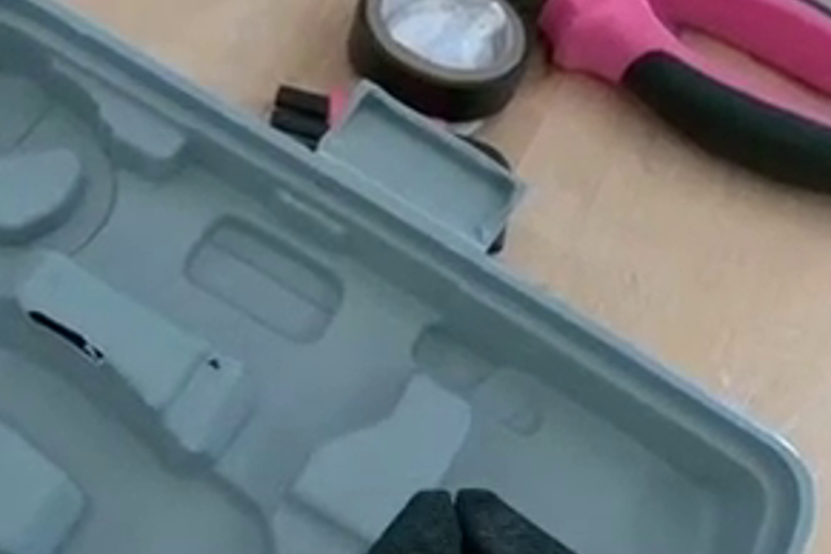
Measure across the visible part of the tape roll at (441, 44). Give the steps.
True span ~ 4.4 cm
Edge pixels: (354, 14), (522, 70)
Span in pixels = sqrt((522 - 354)**2 + (70 - 14)**2) = 177 px
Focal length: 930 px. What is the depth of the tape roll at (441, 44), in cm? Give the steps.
Distance = focal length * true span / span in pixels = 930 * 4.4 / 177 = 23.1 cm
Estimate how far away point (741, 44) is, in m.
0.254
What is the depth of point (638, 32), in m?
0.237
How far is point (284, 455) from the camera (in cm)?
18.7
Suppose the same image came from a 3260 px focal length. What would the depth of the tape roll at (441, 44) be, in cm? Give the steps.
Distance = focal length * true span / span in pixels = 3260 * 4.4 / 177 = 81.0 cm
